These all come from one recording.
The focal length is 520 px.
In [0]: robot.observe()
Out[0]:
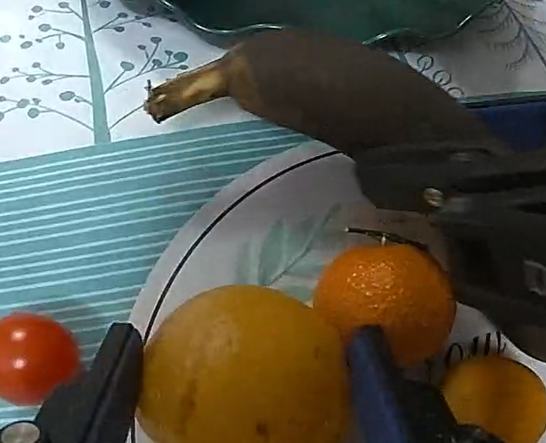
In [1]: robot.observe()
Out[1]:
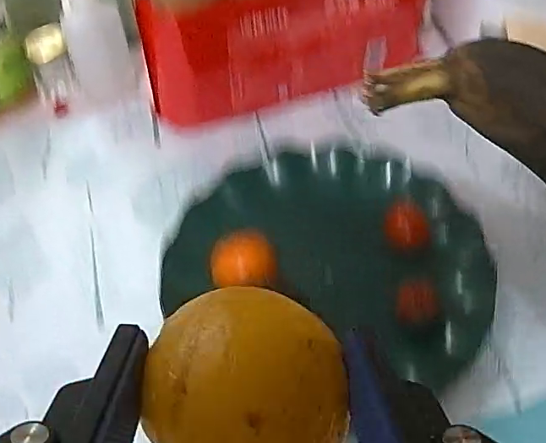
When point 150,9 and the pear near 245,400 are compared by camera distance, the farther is point 150,9.
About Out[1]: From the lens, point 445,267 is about 38 centimeters away.
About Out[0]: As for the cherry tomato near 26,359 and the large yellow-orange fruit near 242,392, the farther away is the cherry tomato.
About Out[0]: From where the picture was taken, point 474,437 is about 8 centimeters away.
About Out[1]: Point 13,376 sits 34 centimeters from the camera.
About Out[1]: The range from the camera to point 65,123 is 52 centimeters.
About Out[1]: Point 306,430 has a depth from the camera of 10 centimeters.
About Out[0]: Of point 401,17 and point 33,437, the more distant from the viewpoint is point 401,17.
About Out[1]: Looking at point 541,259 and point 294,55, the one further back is point 294,55.
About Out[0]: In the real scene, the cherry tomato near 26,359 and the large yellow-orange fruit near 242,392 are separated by 6 centimeters, point to point.
